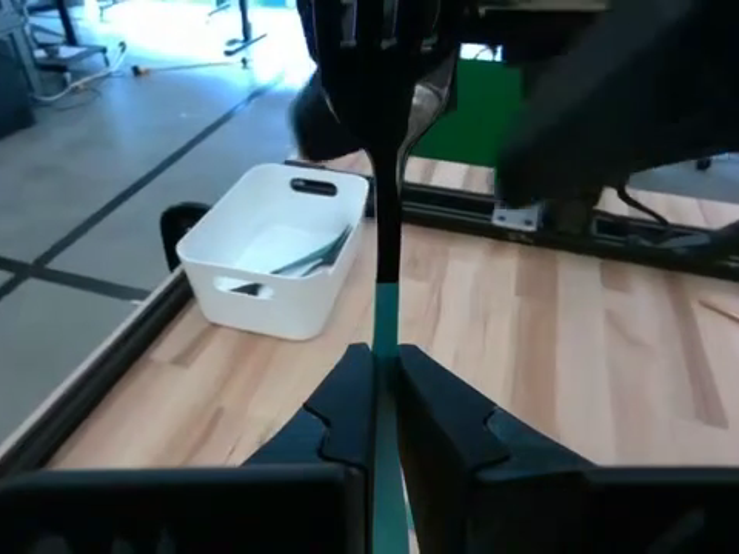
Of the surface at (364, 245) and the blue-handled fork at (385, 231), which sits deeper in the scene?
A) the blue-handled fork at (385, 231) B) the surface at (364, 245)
B
